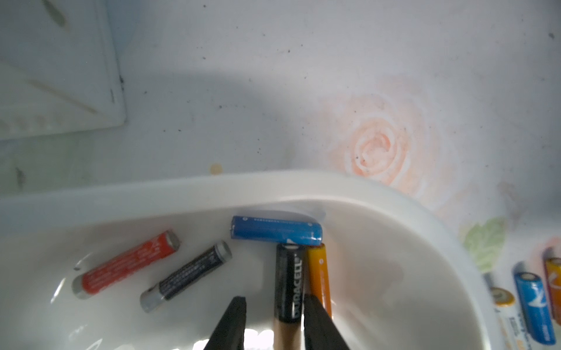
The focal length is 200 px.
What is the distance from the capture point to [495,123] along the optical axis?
0.386 ft

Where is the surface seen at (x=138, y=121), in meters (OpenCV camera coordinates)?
(-0.061, -0.027, 0.088)

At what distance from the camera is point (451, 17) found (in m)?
0.110

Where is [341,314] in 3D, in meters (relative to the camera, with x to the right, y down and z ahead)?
(0.036, 0.065, 0.105)

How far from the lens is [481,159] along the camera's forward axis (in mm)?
117

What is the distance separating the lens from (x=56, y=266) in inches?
3.31

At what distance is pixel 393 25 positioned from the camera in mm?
105

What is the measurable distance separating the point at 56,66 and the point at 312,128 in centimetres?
9.9

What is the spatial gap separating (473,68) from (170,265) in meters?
0.192

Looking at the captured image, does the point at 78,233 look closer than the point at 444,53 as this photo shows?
Yes

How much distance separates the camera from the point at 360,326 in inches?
4.11

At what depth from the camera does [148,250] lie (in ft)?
0.281

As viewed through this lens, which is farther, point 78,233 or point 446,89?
point 446,89

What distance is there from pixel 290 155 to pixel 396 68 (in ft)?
0.243

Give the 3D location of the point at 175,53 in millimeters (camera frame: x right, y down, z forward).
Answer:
(-45, -56, 89)

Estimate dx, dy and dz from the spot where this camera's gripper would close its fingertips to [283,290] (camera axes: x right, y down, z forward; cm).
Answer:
(0.4, -0.6, -0.6)

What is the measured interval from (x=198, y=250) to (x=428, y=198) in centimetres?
12.7

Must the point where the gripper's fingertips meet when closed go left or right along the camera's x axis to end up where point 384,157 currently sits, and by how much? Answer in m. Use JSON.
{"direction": "right", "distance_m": 0.060}

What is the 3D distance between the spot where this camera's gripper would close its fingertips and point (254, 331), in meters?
0.020

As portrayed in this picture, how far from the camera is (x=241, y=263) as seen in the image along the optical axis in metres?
0.095

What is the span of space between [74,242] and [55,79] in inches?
2.42

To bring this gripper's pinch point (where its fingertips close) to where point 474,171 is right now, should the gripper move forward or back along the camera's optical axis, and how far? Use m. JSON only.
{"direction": "forward", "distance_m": 0.022}

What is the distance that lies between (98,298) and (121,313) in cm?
1.2

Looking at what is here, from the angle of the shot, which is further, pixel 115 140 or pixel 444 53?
pixel 444 53

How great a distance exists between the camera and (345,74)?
0.336ft
